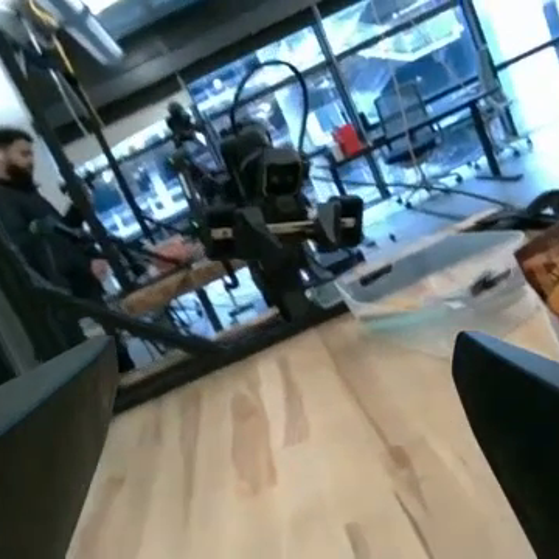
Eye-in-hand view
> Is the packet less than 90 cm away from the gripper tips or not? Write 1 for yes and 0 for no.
1
